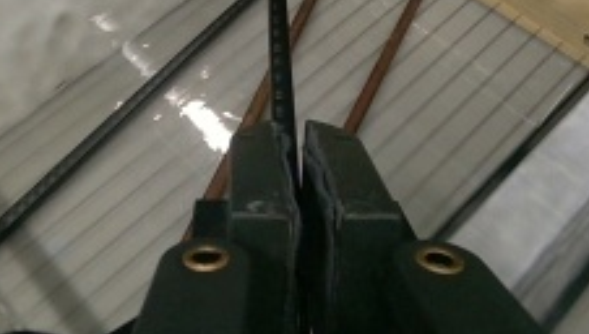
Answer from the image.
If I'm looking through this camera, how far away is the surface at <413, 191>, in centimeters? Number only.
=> 21.6
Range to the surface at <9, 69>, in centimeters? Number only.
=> 20.0
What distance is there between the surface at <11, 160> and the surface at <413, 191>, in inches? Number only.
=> 6.1
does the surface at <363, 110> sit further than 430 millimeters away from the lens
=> no
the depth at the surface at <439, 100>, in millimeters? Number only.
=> 232
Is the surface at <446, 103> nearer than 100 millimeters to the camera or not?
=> no
